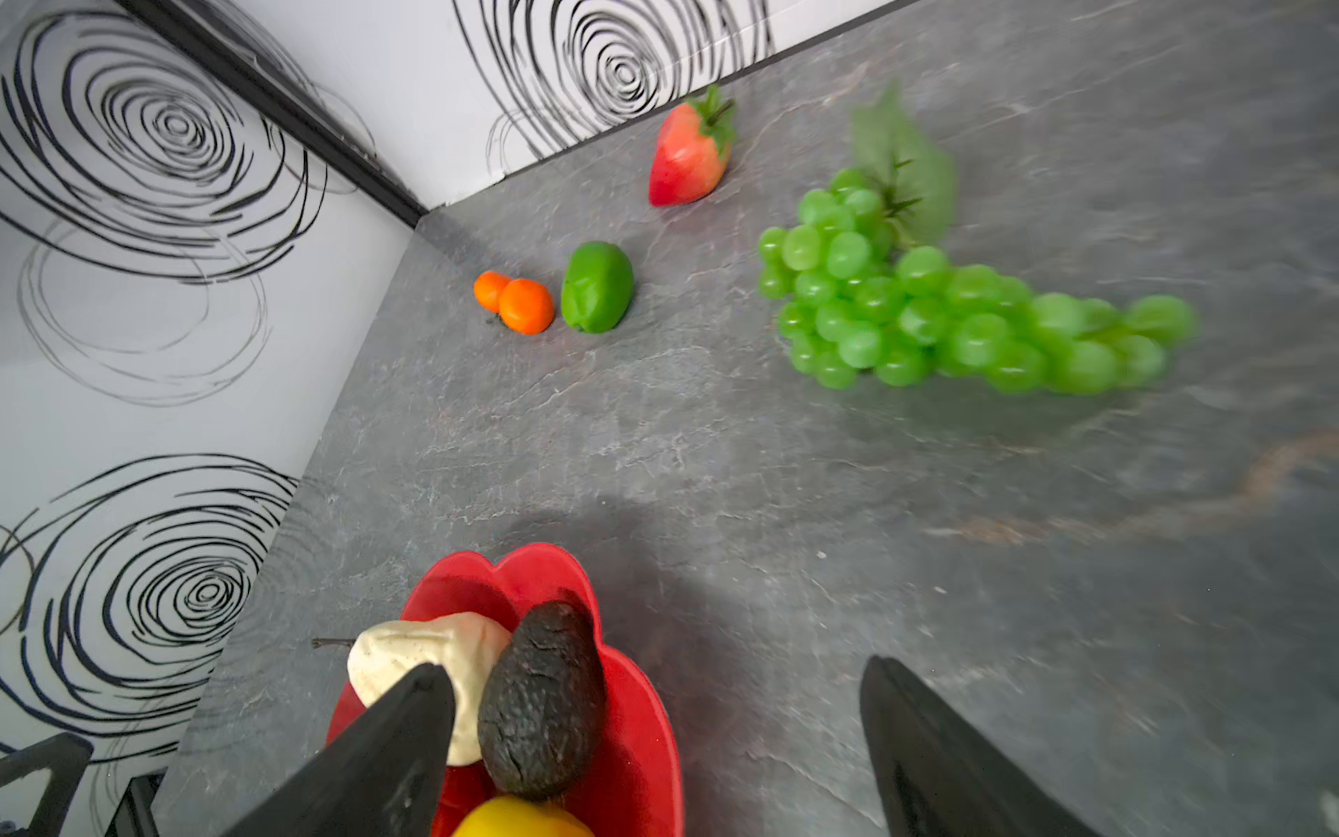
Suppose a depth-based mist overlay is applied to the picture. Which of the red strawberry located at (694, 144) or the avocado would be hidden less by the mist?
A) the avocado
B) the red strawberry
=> A) the avocado
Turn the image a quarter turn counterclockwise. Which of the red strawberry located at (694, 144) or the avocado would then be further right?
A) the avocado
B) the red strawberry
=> A) the avocado
